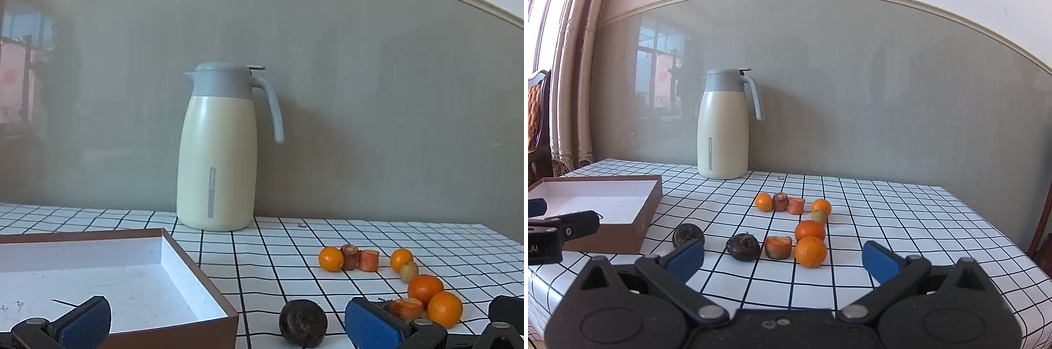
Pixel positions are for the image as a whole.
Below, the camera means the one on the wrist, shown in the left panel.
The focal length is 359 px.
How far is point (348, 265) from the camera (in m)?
0.46
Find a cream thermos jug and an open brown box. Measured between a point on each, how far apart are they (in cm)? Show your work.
Cream thermos jug: pixel (225, 147), depth ≈ 55.4 cm
Open brown box: pixel (38, 280), depth ≈ 35.4 cm
Offset in the image plane ≈ 27.2 cm
Depth offset = 55.4 - 35.4 = 20.0 cm
Distance = √(offset in the image plane² + depth offset²) = √(27.2² + 20.0²) = 33.8 cm
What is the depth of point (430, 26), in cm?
63.5
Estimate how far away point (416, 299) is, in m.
0.33
